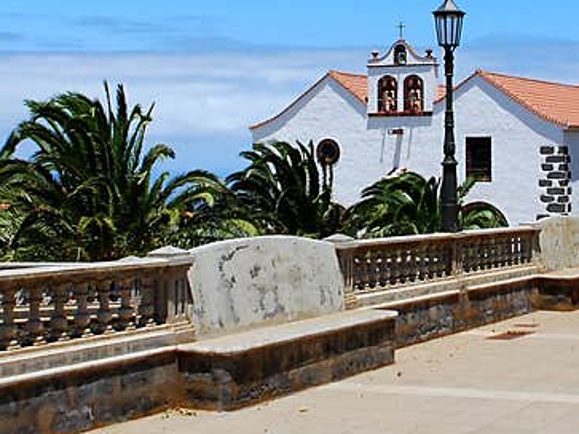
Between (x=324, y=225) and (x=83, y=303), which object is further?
(x=324, y=225)

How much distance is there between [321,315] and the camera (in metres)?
13.7

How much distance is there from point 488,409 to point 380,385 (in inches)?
67.3

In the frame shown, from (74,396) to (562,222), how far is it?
40.4ft

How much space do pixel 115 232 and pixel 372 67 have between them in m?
38.2

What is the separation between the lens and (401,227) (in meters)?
28.3

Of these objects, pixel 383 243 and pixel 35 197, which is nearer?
pixel 383 243

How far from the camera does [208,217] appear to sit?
23.6 m

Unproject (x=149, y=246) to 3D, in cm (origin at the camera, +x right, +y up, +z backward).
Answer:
(-236, -49, -2222)

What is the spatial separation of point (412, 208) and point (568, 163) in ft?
88.6

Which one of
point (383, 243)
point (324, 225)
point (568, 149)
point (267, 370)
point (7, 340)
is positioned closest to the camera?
point (7, 340)

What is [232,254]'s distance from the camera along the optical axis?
12334 mm

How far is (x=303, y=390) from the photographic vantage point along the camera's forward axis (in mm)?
12319

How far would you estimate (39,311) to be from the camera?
10.2 meters

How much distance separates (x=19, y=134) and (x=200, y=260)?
1128 centimetres

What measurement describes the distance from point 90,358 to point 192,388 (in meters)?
1.13

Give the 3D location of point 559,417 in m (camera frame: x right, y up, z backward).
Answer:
(2.27, -1.69, -10.73)

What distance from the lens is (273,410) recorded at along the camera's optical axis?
37.1 ft

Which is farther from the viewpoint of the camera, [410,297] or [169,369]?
[410,297]

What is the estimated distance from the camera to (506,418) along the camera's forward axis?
422 inches

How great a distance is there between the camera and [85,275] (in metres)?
10.5

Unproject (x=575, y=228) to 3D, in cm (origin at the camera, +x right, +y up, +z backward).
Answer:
(482, -21, -2142)

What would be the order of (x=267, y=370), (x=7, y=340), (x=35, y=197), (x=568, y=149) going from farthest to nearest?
(x=568, y=149)
(x=35, y=197)
(x=267, y=370)
(x=7, y=340)
